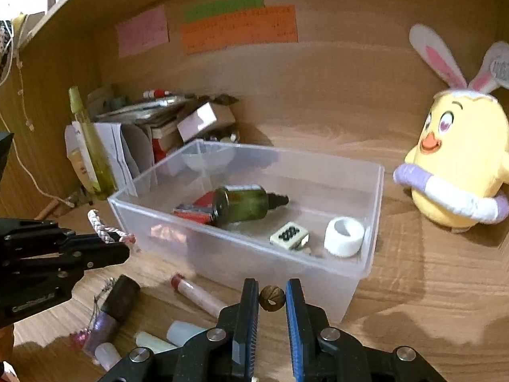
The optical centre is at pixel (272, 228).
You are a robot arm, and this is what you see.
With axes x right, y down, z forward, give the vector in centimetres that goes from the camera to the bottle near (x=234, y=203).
-3.6, -2.4, 25.4
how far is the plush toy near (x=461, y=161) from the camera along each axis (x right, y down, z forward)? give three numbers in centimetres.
20.0, -6.7, 19.3
